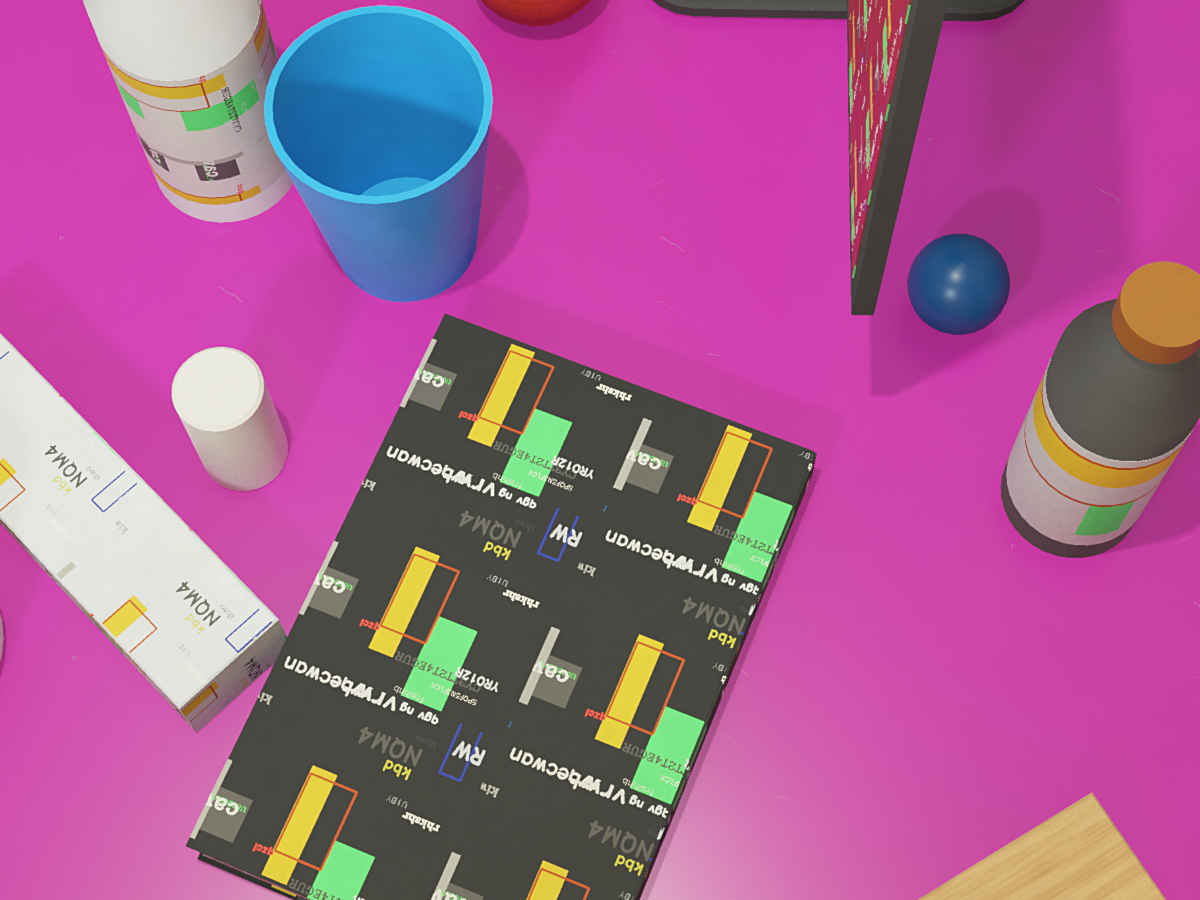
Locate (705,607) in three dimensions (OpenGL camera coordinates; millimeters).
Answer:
(39, -58, -805)

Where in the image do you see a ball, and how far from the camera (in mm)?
(958, 284), 838 mm

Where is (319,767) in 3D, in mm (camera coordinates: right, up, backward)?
(-101, -114, -785)

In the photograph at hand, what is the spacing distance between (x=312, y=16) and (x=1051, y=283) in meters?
0.33

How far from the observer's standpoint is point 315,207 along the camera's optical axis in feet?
2.64

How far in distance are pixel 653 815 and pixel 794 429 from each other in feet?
0.56

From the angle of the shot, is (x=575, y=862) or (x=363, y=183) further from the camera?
(x=363, y=183)

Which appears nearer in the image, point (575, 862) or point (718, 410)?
point (575, 862)

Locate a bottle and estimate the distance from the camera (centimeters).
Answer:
(1108, 415), 72.3 centimeters

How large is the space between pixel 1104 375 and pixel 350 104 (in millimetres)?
313

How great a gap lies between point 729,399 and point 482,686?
15.6cm

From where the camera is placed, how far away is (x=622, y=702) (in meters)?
0.79

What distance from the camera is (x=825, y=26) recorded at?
92.6 cm

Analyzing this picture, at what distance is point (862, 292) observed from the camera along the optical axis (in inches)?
29.71

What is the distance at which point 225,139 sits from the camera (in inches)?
32.96

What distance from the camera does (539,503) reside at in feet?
2.70

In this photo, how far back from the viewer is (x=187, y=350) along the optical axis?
2.865 feet

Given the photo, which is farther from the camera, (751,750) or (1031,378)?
(1031,378)

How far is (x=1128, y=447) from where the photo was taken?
0.73 metres
